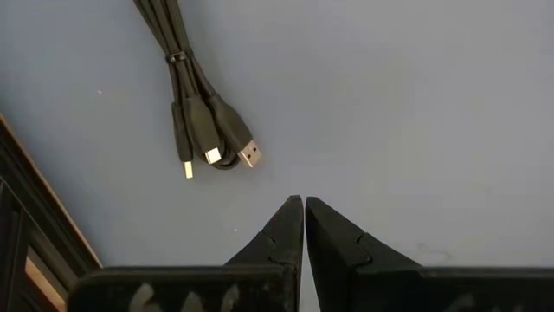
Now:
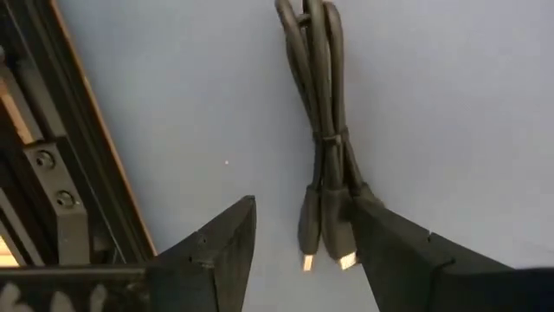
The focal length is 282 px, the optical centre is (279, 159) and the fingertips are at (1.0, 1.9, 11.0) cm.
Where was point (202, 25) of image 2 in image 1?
out of view
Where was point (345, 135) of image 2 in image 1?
[190, 53]
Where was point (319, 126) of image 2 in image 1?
[167, 49]
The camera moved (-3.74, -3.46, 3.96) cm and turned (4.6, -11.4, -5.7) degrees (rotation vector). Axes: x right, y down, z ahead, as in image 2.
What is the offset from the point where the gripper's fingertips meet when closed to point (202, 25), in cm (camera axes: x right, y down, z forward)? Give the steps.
In image 1: out of view, so can't triangulate
Estimated depth: about 11.3 cm
Right of the camera = (x - centre x) * depth / focal length = (202 - 279) * 11.3 / 282 = -3.1 cm
Down from the camera = (y - centre y) * depth / focal length = (25 - 159) * 11.3 / 282 = -5.4 cm
From the fingertips = (right, down, depth) - fingertips = (-3.1, -5.4, 11.3) - (1.0, 1.9, 11.0) = (-4.1, -7.3, 0.3) cm
Between the fingers? no
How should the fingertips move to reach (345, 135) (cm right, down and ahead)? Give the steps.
In image 1: (190, 53)
Lens distortion: small
Without the rotation = (190, 53) rotated by (-4.6, 11.4, 5.7) degrees = (259, 77)
Disparity in x = 259 - 345 = -86 px
Pixels from centre = 259 - 279 = -20 px
Depth = (focal length * move right - pixels from centre * move ahead) / disparity = (282 * (-3.74) - (-20) * 3.96) / (-86) = (-1054.68 - (-79.2)) / (-86) = -975.48 / (-86) = 11.3 cm
Right of the camera = (x - centre x) * depth / focal length = (345 - 279) * 11.3 / 282 = 2.6 cm
Down from the camera = (y - centre y) * depth / focal length = (135 - 159) * 11.3 / 282 = -1.0 cm
From the fingertips = (right, down, depth) - fingertips = (2.6, -1.0, 11.3) - (1.0, 1.9, 11.0) = (1.6, -2.9, 0.3) cm
Between the fingers? no
